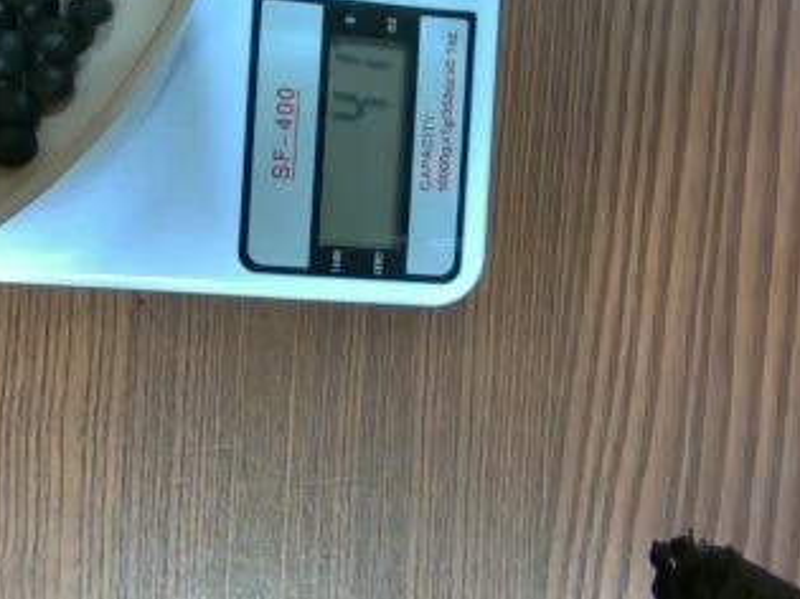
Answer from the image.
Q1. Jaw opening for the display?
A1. 0.019 m.

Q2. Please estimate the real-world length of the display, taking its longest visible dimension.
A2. 0.051 m.

